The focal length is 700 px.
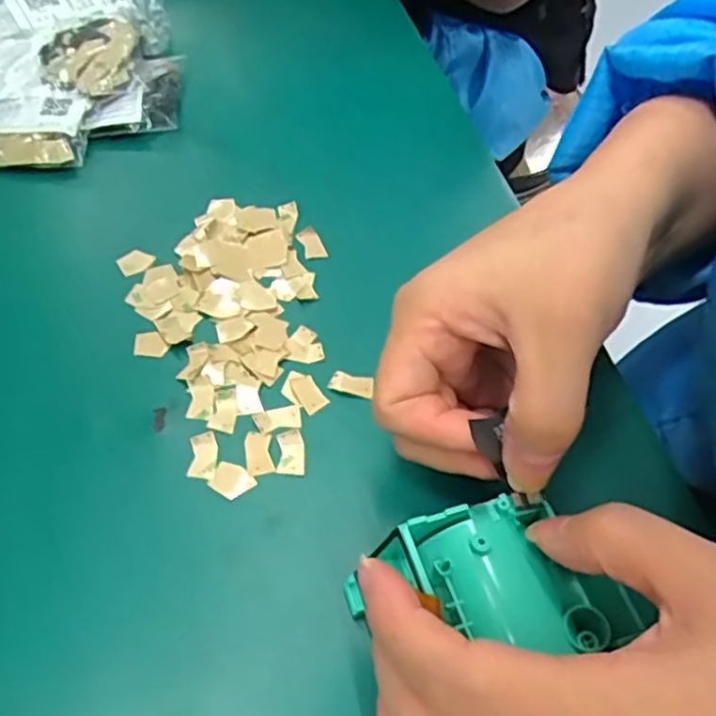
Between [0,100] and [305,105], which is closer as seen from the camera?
[0,100]

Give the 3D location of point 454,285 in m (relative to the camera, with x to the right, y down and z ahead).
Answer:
(0.032, -0.025, 0.241)

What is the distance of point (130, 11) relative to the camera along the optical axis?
0.45 metres

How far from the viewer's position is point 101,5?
45.6 centimetres

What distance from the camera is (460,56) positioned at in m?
0.63

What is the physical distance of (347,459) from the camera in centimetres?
29.0

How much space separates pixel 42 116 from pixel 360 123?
0.28 m

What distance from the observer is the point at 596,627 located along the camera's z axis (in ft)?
0.71

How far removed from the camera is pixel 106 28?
1.392ft

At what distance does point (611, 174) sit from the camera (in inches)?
10.31

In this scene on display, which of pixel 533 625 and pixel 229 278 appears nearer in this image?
pixel 533 625

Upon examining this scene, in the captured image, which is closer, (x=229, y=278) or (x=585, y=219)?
(x=585, y=219)

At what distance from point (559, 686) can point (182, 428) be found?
18.3cm

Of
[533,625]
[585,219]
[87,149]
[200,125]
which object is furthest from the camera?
[200,125]

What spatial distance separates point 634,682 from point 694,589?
3.1 cm

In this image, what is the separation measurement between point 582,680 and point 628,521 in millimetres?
51

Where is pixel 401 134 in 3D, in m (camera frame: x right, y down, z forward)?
(0.037, -0.193, 0.619)

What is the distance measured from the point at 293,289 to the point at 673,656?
0.23 m

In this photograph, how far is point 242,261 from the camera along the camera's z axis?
1.153 feet

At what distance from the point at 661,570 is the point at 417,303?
0.368 ft

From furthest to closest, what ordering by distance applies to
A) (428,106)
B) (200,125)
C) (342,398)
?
(428,106), (200,125), (342,398)

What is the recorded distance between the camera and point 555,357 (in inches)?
8.65

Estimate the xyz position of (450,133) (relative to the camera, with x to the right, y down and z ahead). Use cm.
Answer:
(8.2, -20.0, 64.2)
